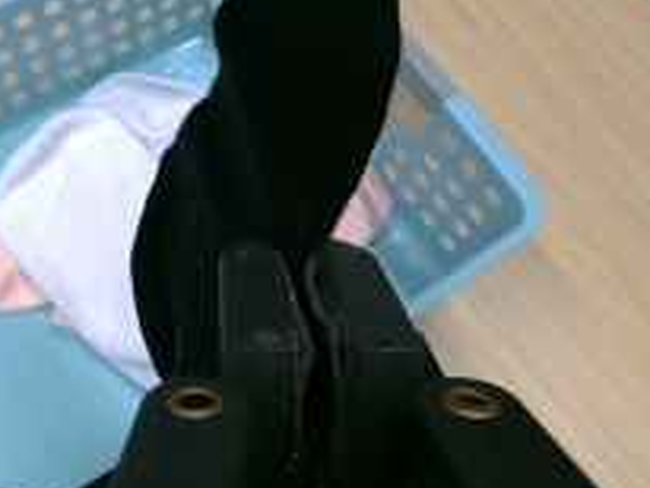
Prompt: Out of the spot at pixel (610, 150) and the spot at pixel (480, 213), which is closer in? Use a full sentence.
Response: Of the two, the spot at pixel (610, 150) and the spot at pixel (480, 213), the one nearest the camera is the spot at pixel (480, 213).

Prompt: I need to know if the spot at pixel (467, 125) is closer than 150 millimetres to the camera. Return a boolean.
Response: false

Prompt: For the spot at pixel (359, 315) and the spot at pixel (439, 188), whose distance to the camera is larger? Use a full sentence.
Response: In terms of distance to the camera, between the spot at pixel (359, 315) and the spot at pixel (439, 188) the larger belongs to the spot at pixel (439, 188).

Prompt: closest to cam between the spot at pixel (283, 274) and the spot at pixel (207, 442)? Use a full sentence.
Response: Of the spot at pixel (283, 274) and the spot at pixel (207, 442), the shallower in depth is the spot at pixel (207, 442).

